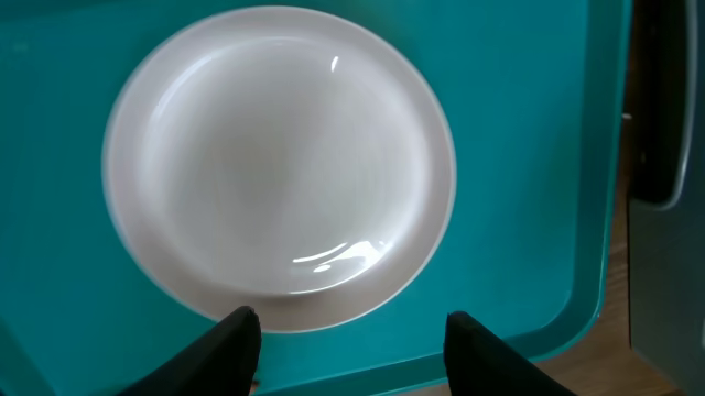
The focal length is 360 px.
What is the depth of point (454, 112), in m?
0.210
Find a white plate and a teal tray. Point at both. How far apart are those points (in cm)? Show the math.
White plate: pixel (280, 157), depth ≈ 20.6 cm
Teal tray: pixel (520, 59), depth ≈ 20.3 cm
Difference across the image ≈ 14.8 cm
Depth difference = 20.6 - 20.3 = 0.3 cm
Straight-line distance = √(difference across the image² + depth difference²) = √(14.8² + 0.3²) = 14.8 cm
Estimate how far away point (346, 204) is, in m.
0.222
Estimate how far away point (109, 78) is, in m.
0.183
